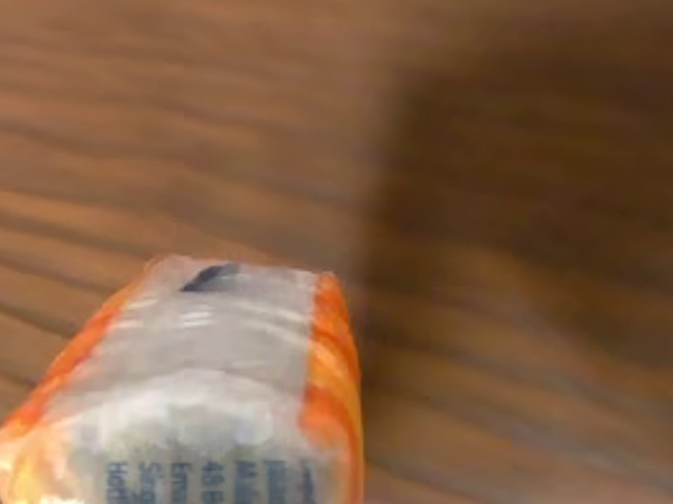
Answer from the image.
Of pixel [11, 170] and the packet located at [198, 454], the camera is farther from pixel [11, 170].
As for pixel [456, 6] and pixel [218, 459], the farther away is pixel [456, 6].
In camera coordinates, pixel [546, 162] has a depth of 163 mm.
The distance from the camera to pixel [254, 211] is 176 mm.
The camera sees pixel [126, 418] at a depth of 59 mm.
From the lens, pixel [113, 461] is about 59 mm away.
